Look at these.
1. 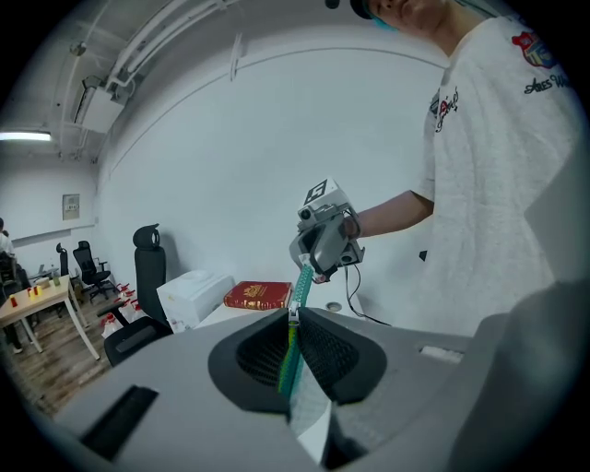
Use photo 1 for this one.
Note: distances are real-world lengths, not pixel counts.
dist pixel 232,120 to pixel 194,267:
37 in.
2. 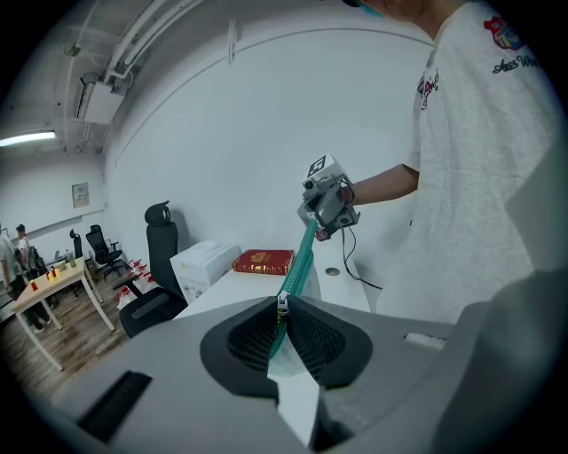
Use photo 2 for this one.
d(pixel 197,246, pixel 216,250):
6 in.
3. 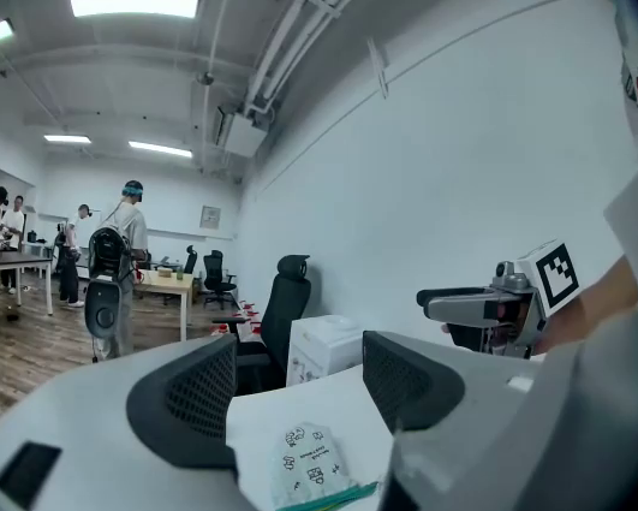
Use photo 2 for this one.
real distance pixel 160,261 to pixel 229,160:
35 in.
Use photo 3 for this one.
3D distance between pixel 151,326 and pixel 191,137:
141 in.
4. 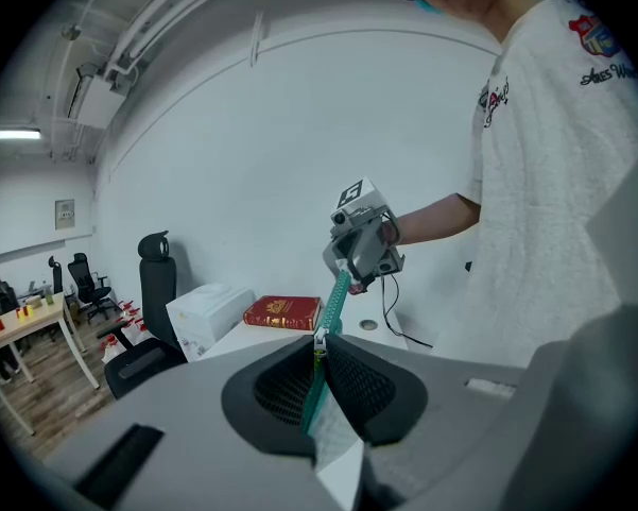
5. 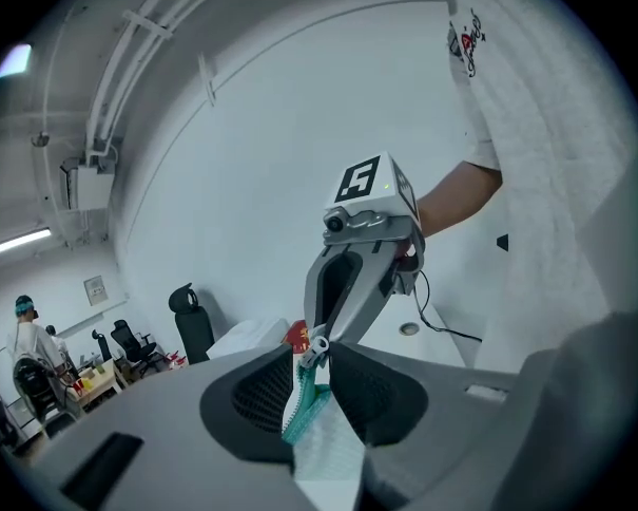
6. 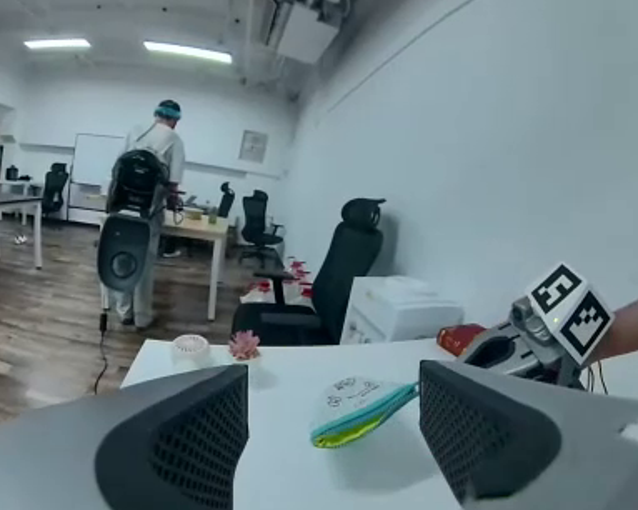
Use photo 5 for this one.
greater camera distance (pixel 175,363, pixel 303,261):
Pixel 175,363.
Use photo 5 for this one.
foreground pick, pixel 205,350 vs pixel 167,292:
Pixel 205,350.
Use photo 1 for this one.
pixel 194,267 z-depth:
32 in.
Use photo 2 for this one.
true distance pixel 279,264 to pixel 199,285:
17 in.
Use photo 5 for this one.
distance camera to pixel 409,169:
19 in.
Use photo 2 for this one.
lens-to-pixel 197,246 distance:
29 in.
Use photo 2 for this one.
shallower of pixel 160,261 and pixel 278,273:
Pixel 278,273.
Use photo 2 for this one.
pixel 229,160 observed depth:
28 in.
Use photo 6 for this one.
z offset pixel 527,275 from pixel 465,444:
21 in.
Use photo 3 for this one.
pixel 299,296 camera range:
42 in.
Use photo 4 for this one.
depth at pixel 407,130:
19 in.
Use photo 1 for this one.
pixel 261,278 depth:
28 in.
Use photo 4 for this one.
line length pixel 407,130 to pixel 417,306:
29 in.
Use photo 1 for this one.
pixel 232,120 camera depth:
24 in.
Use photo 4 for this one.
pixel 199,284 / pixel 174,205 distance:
21 in.
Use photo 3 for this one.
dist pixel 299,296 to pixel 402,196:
31 in.
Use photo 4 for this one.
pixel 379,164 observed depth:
22 in.
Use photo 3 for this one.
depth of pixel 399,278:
30 in.
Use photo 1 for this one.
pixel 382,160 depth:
20 in.
